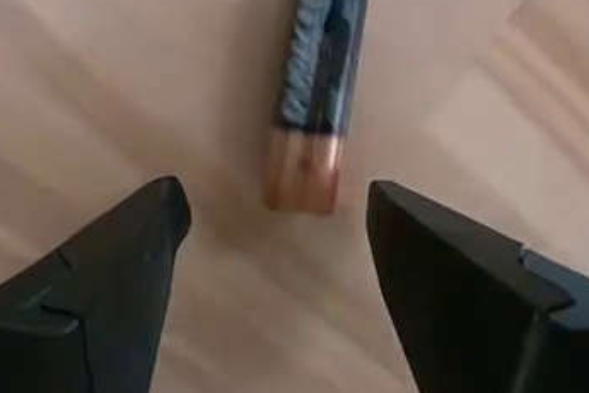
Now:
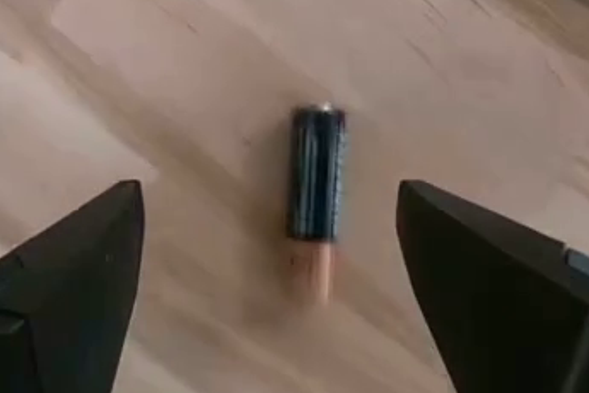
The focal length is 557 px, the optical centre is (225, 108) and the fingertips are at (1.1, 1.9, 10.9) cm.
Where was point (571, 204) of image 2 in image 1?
[481, 98]
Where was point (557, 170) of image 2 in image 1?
[471, 51]
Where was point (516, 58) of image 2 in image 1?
out of view
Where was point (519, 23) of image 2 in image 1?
out of view
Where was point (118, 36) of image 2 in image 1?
out of view
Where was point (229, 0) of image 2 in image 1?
out of view
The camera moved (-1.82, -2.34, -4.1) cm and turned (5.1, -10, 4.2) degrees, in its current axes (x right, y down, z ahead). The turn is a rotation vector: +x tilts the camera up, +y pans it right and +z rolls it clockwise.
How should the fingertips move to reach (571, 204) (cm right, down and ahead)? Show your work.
In image 1: (481, 98)
Lens distortion: small
Without the rotation = (481, 98) rotated by (-5.1, 10, -4.2) degrees = (611, 125)
Disparity in y = 125 − 204 = -79 px
Pixels from centre = 125 − 108 = 17 px
Depth = (focal length × move down − pixels from centre × move ahead) / disparity = (557 × (-2.34) − 17 × (-4.1)) / (-79) = (-1303.38 − (-69.7)) / (-79) = -1233.68 / (-79) = 15.6 cm
Right of the camera = (x − centre x) × depth / focal length = (571 − 225) × 15.6 / 557 = 9.7 cm
Down from the camera = (y − centre y) × depth / focal length = (204 − 108) × 15.6 / 557 = 2.7 cm
From the fingertips = (right, down, depth) − fingertips = (9.7, 2.7, 15.6) − (1.1, 1.9, 10.9) = (8.6, 0.8, 4.7) cm
Between the fingers? no
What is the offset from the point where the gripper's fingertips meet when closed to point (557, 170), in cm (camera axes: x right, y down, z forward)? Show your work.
In image 1: (471, 51)
Lens distortion: small
Without the rotation = (471, 51) rotated by (-5.1, 10, -4.2) degrees = (592, 74)
Disparity in y = 74 − 170 = -96 px
Pixels from centre = 74 − 108 = -34 px
Depth = (focal length × move down − pixels from centre × move ahead) / disparity = (557 × (-2.34) − (-34) × (-4.1)) / (-96) = (-1303.38 − 139.4) / (-96) = -1442.78 / (-96) = 15.0 cm
Right of the camera = (x − centre x) × depth / focal length = (557 − 225) × 15.0 / 557 = 8.9 cm
Down from the camera = (y − centre y) × depth / focal length = (170 − 108) × 15.0 / 557 = 1.7 cm
From the fingertips = (right, down, depth) − fingertips = (8.9, 1.7, 15.0) − (1.1, 1.9, 10.9) = (7.8, -0.2, 4.1) cm
Between the fingers? no
